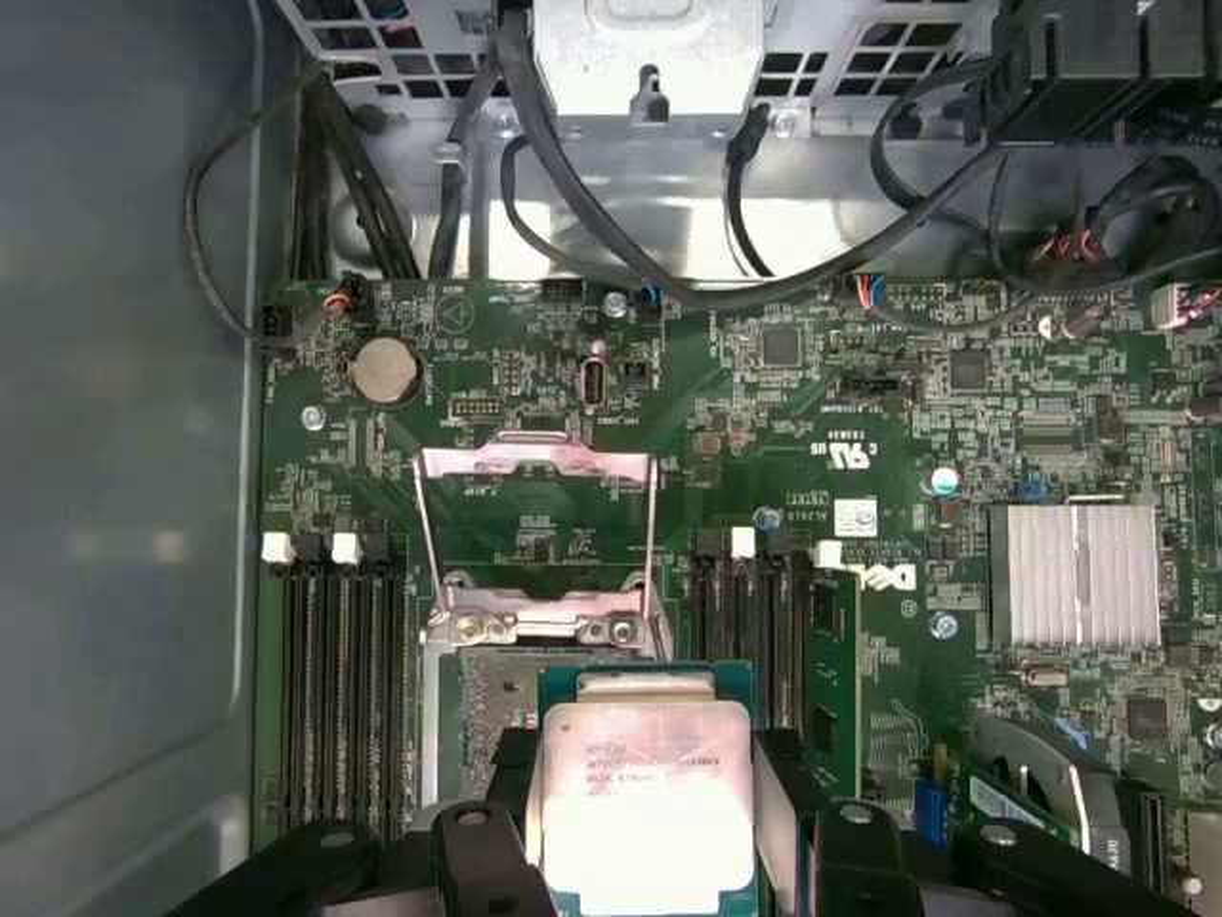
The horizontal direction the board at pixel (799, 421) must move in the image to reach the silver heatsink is right.
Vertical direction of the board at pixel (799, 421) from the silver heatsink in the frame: up
